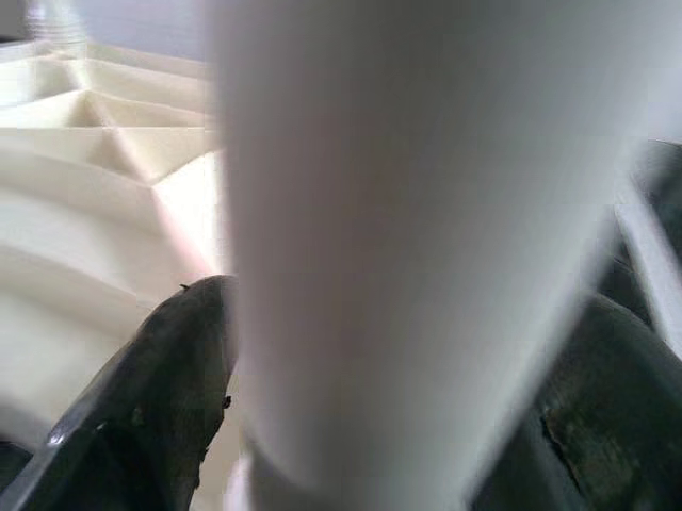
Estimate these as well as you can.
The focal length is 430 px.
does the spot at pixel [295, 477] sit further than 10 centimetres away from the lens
No

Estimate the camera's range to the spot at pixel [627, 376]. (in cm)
6.4 centimetres

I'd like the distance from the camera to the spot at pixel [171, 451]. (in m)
0.064 metres

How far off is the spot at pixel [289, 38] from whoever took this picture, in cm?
4.6 centimetres

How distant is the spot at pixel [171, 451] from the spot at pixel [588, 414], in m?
0.066 metres

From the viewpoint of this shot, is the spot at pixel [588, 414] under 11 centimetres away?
Yes

